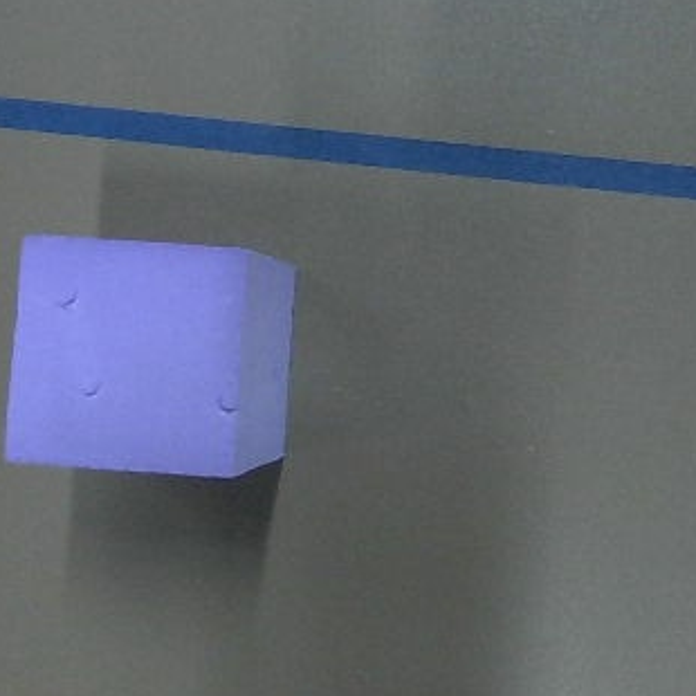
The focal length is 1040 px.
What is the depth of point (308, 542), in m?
0.329
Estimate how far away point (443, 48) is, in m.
0.333
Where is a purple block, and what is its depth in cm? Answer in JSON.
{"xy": [149, 353], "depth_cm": 27.2}
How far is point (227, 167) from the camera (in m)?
0.335
